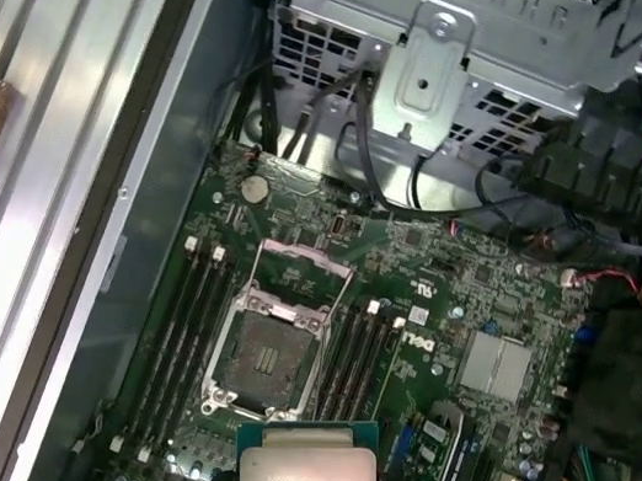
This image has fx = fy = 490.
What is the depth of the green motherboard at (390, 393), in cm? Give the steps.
Physical span ≈ 30.9 cm
Opposite edges: (144, 329), (554, 437)
Apparent span = √((554 − 144)² + (437 − 329)²) = 424 px
Depth = focal length × physical span / apparent span = 490 × 30.9 / 424 = 35.7 cm
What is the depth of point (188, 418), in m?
0.351
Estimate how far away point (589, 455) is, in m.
0.330
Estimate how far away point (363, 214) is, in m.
0.363
